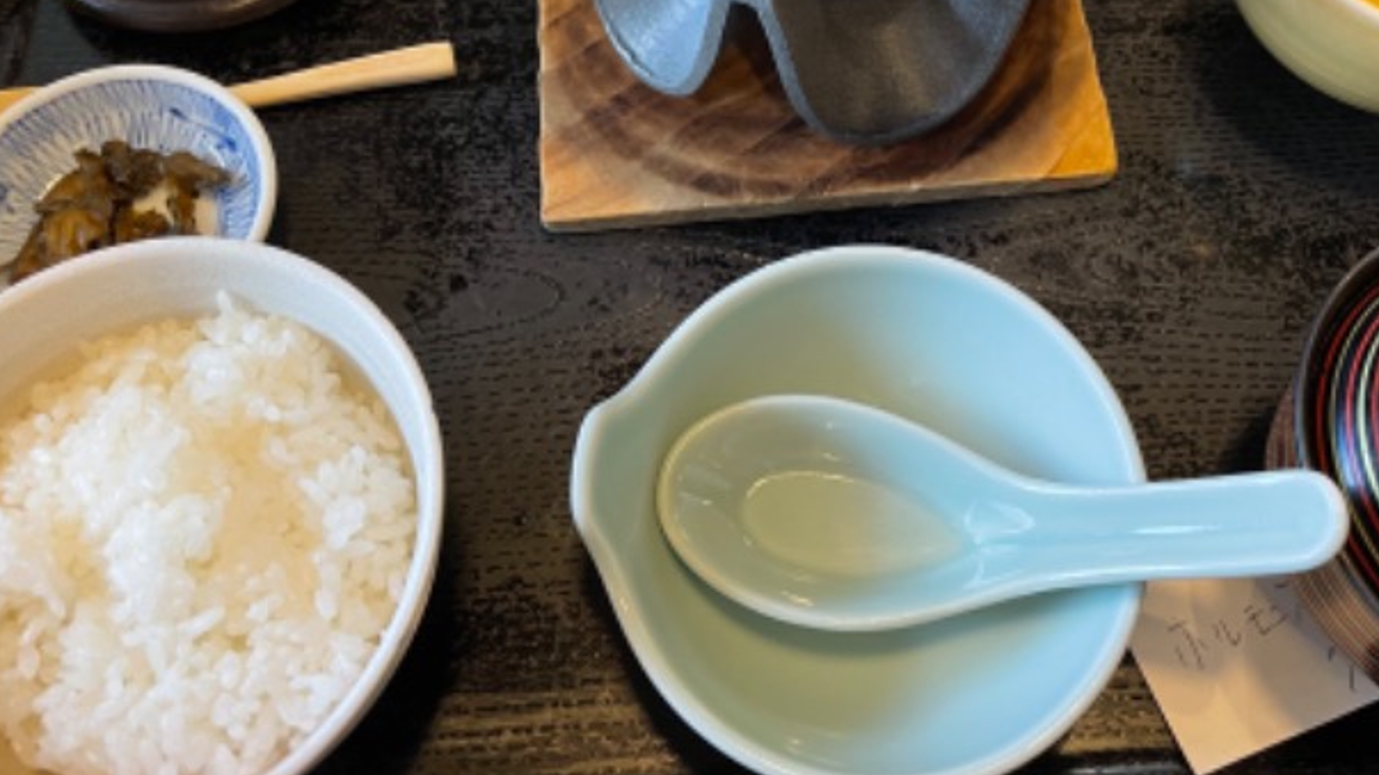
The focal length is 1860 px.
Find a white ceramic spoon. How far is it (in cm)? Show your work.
Position in the image: (947, 520)
Edge pixels: (659, 506), (1338, 540)
Span in the image = √((1338 - 659)² + (540 - 506)²) = 680 px
Actual span ≈ 14.2 cm
Distance = focal length · actual span / span in the image = 1860 · 14.2 / 680 = 38.8 cm
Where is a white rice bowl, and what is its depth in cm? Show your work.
Position in the image: (174, 556)
Edge pixels: (5, 734), (344, 373)
Span in the image = √((344 - 5)² + (734 - 373)²) = 495 px
Actual span ≈ 9.8 cm
Distance = focal length · actual span / span in the image = 1860 · 9.8 / 495 = 36.8 cm
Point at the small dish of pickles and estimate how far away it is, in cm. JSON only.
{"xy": [97, 179], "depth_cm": 42.4}
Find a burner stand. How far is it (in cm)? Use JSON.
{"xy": [815, 14], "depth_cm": 43.0}
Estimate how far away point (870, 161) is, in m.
0.445
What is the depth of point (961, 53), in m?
0.441
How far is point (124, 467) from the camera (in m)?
0.372
